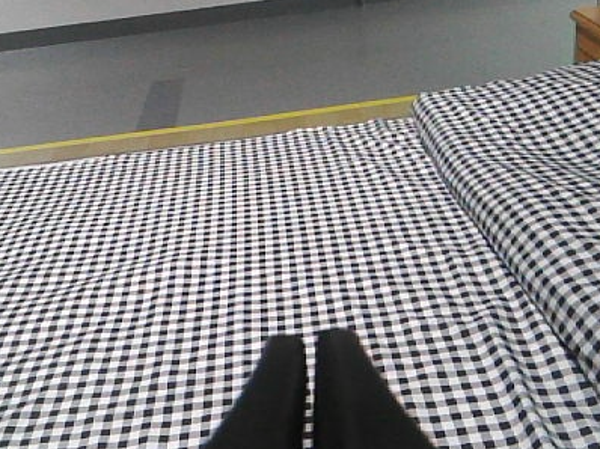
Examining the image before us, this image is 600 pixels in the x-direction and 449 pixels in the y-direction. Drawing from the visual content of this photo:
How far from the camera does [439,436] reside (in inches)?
28.06

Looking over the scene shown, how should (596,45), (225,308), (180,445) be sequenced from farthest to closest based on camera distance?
(596,45) → (225,308) → (180,445)

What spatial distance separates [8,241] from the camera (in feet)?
3.910

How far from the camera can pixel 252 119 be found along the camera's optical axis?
3.030 meters

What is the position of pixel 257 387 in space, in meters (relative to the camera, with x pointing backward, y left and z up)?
(-0.096, 0.005, -0.021)

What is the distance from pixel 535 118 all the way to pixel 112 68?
319.9cm

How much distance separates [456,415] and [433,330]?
137mm

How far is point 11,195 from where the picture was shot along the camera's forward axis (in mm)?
1353

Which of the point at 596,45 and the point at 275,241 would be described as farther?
the point at 596,45

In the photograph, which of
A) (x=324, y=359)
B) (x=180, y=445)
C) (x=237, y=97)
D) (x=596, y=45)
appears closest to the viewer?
(x=324, y=359)

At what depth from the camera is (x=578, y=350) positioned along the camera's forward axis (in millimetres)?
754

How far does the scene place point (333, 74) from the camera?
3418 millimetres

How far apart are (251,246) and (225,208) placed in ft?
0.474

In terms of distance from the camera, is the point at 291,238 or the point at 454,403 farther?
the point at 291,238

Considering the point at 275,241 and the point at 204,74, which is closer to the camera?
the point at 275,241

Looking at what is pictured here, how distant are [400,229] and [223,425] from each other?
0.993 m

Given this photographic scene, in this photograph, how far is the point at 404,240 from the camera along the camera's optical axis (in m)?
1.041

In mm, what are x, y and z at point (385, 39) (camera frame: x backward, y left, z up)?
(-3837, -441, 959)

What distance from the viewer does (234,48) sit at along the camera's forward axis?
404.4 centimetres

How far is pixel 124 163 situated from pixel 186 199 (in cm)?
24.4

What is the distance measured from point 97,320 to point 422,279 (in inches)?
16.43

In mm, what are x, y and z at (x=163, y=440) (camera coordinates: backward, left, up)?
(-753, 135, -214)

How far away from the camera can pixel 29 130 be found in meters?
3.282
